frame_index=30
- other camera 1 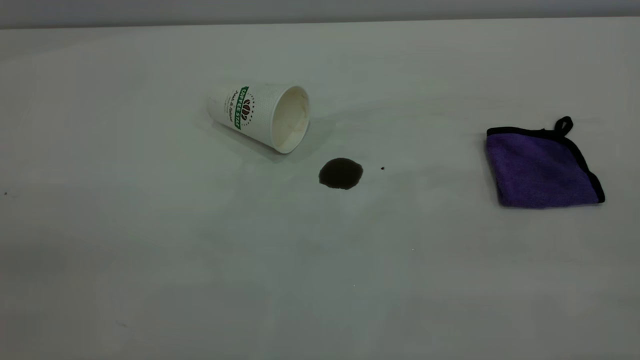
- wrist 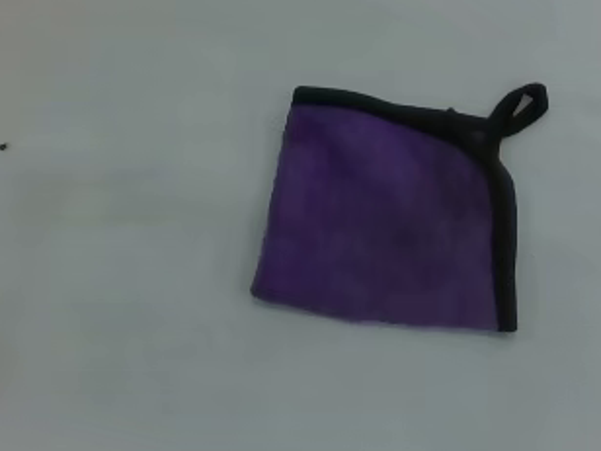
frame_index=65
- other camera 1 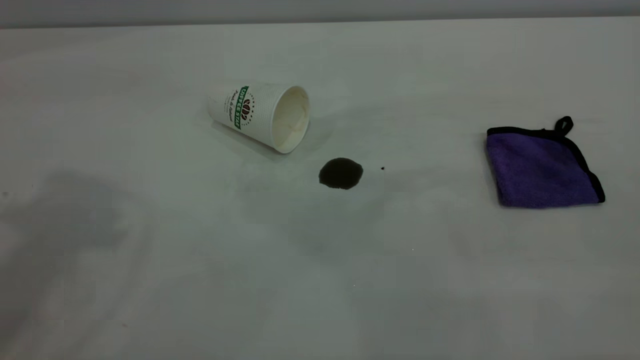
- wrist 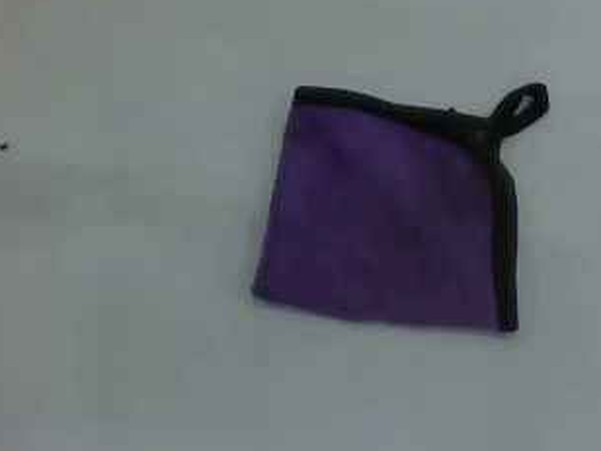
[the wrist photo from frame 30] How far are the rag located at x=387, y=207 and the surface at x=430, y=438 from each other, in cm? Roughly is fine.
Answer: 11
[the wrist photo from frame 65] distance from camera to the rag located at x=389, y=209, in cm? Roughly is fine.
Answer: 55
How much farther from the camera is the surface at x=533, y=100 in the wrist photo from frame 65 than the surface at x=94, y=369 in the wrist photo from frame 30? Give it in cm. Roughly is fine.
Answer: 8
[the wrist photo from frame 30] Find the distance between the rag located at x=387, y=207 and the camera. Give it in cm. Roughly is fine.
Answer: 55
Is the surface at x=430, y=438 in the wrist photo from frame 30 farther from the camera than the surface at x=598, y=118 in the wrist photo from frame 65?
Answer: No
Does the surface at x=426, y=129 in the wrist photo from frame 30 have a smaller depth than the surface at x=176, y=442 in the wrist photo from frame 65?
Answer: No
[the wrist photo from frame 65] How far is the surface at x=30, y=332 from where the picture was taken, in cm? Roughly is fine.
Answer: 52
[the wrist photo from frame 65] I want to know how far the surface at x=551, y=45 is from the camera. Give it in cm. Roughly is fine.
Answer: 62
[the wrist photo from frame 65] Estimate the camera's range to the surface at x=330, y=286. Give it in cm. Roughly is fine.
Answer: 53
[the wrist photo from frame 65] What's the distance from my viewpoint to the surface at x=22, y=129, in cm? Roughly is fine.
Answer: 58
